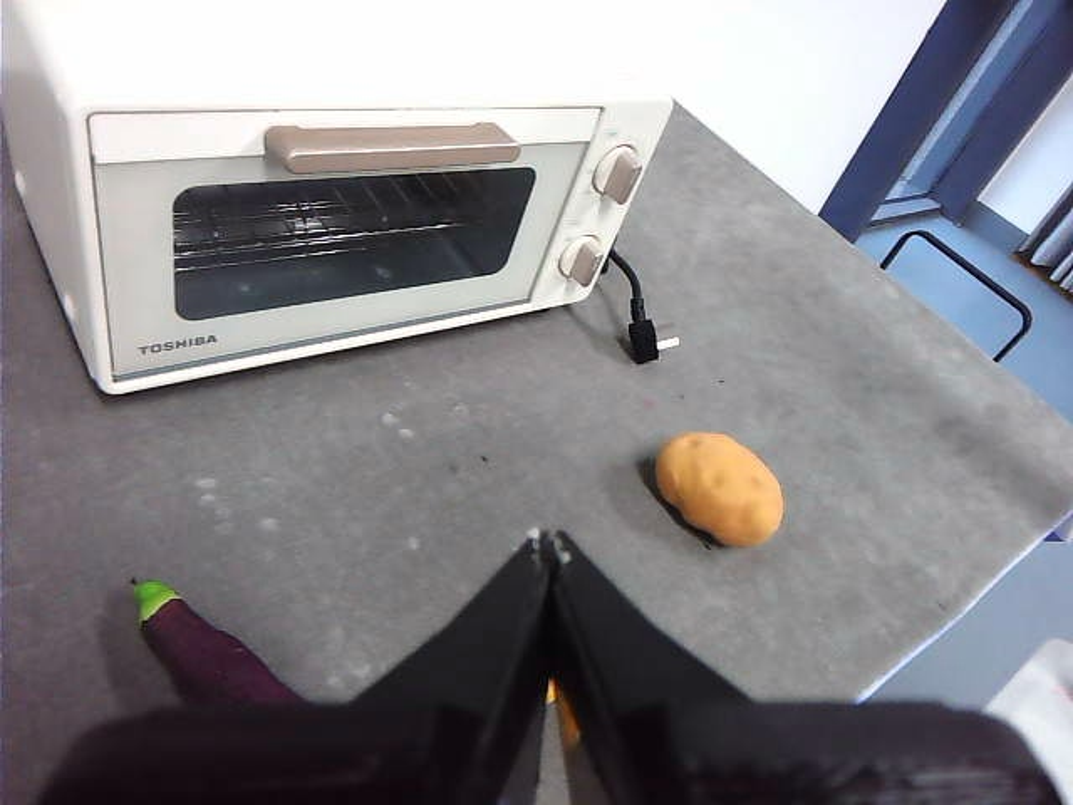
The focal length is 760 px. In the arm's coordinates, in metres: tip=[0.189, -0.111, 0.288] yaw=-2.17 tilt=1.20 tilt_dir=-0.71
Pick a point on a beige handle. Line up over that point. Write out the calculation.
Beige handle: at (399, 146)
Going straight down, the gripper lands: below the picture
Offset right in the picture ≈ -0.056 m
Offset up in the picture ≈ 0.300 m
Picture right, in the arm's axes = (cos(yaw), sin(yaw)) = (cos(-2.17), sin(-2.17)) = (-0.564, -0.826)
Picture up, in the arm's axes = (-sin(yaw), cos(yaw)) = (0.826, -0.564)
Move = offset right × picture right + offset up × picture up = -0.056 × (-0.564, -0.826) + 0.300 × (0.826, -0.564) = (0.279, -0.123) m
Target = tip + move = (0.189, -0.111) + (0.279, -0.123) = (0.468, -0.234) m
Length of the move = √(0.279² + (-0.123)²) = 0.305 m
Lined up to begin with (within 0.02 m)? 0.305 ≥ 0.02, so no
